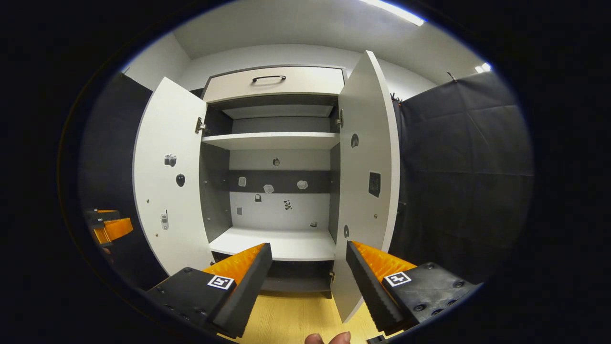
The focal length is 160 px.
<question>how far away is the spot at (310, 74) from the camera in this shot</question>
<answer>Around 15 in</answer>
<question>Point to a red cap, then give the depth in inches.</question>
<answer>Not visible</answer>
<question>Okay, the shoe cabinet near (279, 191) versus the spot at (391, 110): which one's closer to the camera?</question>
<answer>The spot at (391, 110)</answer>
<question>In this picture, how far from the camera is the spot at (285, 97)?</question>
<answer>Around 16 in</answer>
